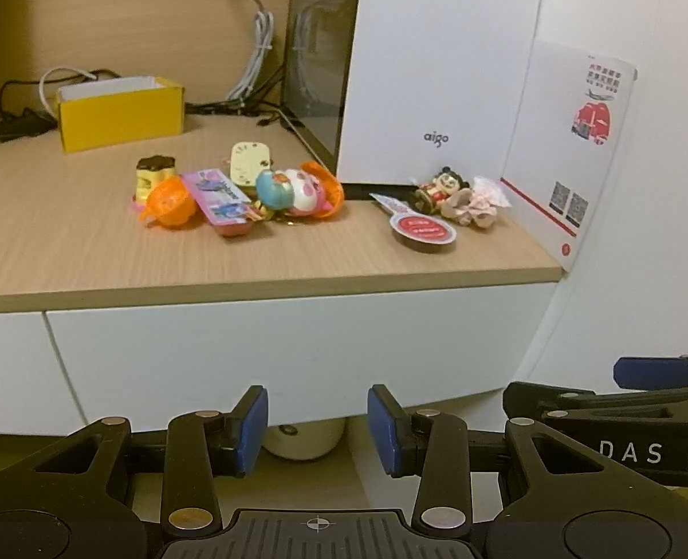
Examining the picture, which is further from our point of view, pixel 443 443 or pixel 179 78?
pixel 179 78

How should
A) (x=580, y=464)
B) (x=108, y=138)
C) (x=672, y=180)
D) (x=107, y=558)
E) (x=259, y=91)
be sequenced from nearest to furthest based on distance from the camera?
1. (x=107, y=558)
2. (x=580, y=464)
3. (x=672, y=180)
4. (x=108, y=138)
5. (x=259, y=91)

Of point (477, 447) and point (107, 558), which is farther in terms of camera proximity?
point (477, 447)

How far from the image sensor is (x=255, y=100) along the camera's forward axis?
78.2 cm

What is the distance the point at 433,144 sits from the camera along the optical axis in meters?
0.484

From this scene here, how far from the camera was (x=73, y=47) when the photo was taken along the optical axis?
0.574 m

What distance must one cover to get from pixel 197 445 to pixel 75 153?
623 mm

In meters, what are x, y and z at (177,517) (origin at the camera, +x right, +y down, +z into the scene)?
(-0.027, 0.039, 0.057)

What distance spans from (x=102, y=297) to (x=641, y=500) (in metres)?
0.347

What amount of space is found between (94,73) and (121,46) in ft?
0.237

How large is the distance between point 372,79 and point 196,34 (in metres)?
0.449

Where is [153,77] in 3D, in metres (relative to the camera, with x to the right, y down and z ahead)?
(-0.350, -0.382, 0.667)

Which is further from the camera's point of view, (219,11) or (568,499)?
(219,11)

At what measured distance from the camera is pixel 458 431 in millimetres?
90

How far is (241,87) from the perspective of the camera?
751 mm

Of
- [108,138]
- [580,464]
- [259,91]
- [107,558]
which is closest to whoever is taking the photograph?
[107,558]

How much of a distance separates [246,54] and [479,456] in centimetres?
81.1

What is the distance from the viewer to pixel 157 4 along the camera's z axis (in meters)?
0.596

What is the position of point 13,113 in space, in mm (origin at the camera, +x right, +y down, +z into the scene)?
(-649, -338, 599)

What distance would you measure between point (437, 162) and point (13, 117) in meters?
0.782

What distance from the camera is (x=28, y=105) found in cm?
60.2

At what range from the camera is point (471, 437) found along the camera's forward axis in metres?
0.092

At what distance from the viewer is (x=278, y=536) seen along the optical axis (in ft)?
0.180
